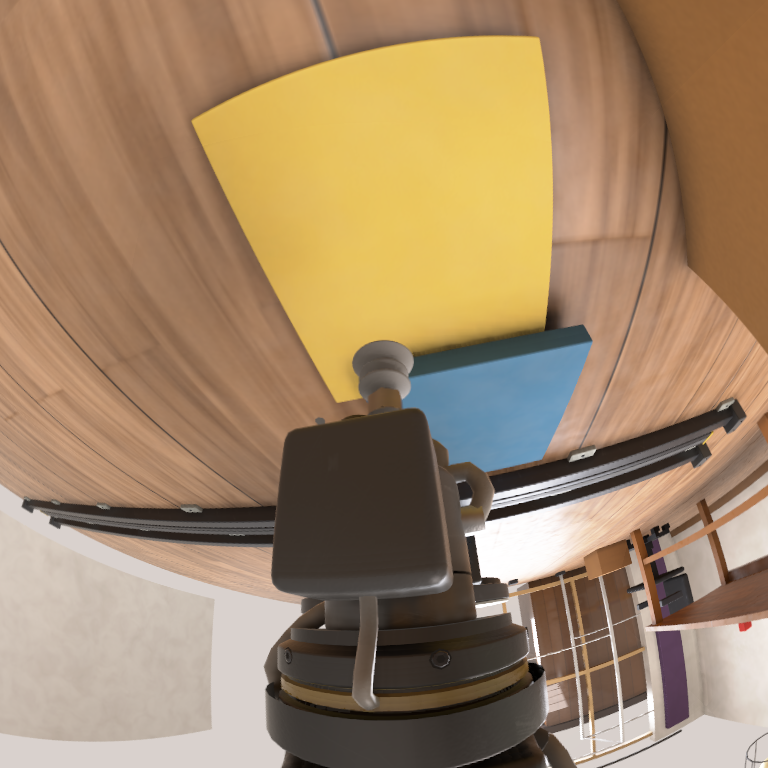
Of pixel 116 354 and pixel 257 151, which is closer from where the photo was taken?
pixel 257 151

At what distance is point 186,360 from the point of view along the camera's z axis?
350 millimetres

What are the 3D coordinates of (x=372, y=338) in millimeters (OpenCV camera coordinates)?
(-11, -43, 312)

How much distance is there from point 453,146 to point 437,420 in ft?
0.94

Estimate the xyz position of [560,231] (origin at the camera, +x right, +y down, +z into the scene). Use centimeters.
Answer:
(16.1, -14.0, 25.3)

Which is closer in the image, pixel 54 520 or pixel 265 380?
pixel 265 380

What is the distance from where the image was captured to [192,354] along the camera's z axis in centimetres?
34.4

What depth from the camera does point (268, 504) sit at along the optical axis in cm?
69.5

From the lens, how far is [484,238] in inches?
9.34

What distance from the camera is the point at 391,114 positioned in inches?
6.49

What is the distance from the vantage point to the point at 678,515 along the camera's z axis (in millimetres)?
1840

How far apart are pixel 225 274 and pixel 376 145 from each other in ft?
0.58

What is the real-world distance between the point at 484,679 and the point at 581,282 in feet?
1.16

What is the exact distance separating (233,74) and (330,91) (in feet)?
0.26

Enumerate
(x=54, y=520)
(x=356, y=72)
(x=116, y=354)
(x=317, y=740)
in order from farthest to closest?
1. (x=54, y=520)
2. (x=116, y=354)
3. (x=356, y=72)
4. (x=317, y=740)

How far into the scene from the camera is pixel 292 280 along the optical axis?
25.9cm

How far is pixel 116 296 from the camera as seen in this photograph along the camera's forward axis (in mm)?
270

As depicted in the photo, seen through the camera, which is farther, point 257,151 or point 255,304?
point 255,304

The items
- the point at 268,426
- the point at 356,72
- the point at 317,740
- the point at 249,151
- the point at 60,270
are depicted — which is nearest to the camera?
the point at 317,740

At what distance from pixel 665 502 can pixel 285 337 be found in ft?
6.34

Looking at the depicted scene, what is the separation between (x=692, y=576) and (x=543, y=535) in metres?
3.64

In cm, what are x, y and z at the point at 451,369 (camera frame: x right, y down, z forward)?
(6.3, -1.4, 30.7)

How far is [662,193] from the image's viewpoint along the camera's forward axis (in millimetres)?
207
